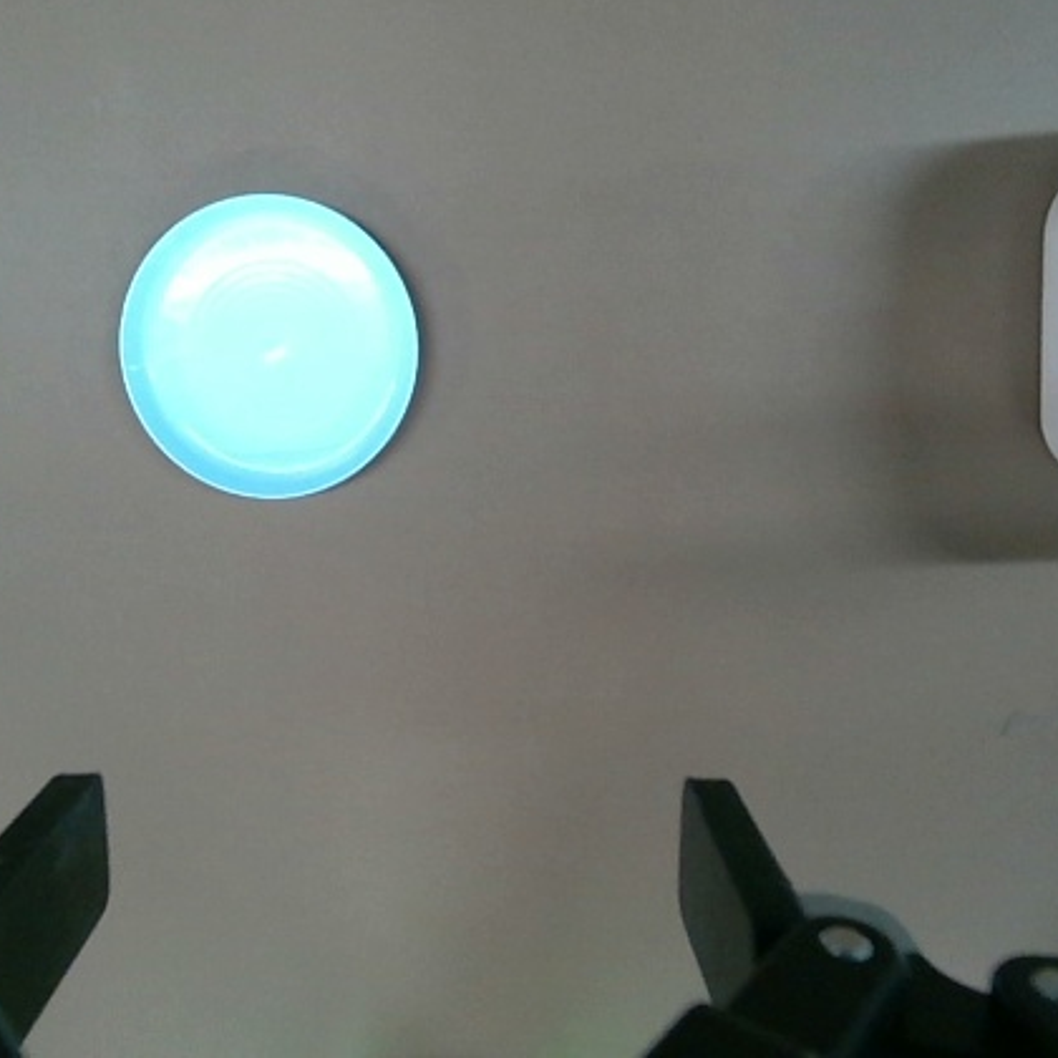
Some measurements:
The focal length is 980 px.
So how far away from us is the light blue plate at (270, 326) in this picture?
605 mm

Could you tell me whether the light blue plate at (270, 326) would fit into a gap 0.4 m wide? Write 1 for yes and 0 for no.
1

